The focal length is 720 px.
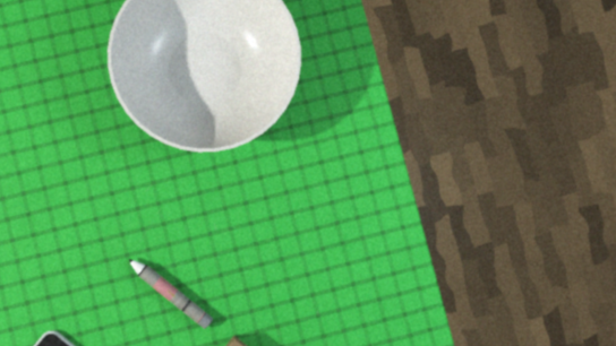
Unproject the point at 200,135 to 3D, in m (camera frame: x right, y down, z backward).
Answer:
(-0.108, -0.038, -0.721)

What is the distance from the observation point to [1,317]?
70.4 centimetres

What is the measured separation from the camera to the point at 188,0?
73.2 cm

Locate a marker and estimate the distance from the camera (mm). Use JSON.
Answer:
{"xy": [172, 294], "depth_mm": 716}

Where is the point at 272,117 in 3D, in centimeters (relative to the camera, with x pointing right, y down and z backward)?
(-3.5, -5.5, -70.4)

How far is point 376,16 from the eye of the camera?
67.26 inches

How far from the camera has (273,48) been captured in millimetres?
738

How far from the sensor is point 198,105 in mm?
744

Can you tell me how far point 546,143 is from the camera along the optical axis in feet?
5.713

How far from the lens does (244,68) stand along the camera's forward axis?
753 millimetres

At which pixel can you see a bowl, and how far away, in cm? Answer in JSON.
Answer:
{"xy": [204, 57], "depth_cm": 74.9}

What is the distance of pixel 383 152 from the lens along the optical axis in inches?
30.37

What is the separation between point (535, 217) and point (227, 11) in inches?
46.60
